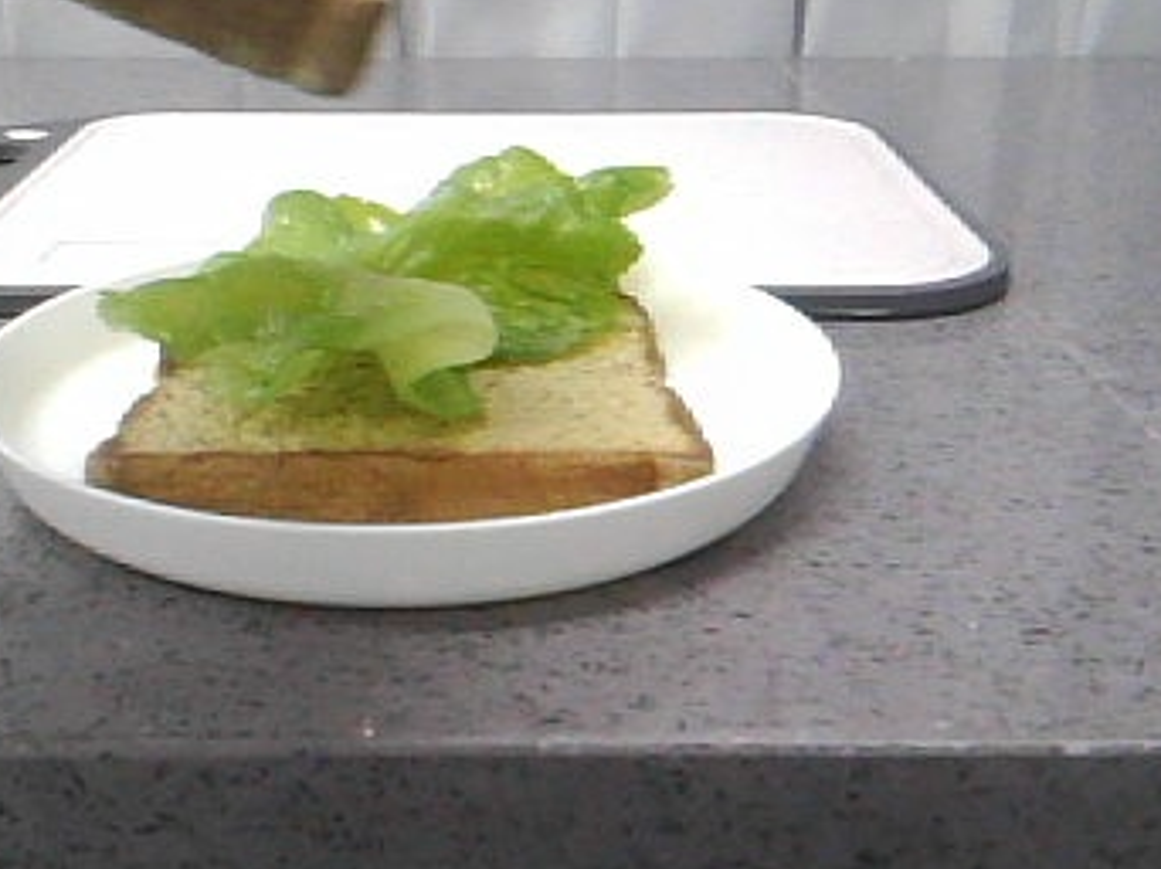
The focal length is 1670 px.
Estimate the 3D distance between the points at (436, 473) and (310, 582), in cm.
3.5
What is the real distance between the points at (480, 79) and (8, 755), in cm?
65.0
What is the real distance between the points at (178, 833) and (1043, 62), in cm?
74.3
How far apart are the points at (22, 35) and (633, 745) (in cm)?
69.7
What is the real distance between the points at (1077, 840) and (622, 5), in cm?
66.1
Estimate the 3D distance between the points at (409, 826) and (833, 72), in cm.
66.9
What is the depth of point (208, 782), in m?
0.260
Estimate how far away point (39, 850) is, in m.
0.265
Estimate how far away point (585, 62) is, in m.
0.855
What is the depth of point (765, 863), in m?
0.266
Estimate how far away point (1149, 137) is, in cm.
85.8
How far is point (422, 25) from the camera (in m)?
0.855
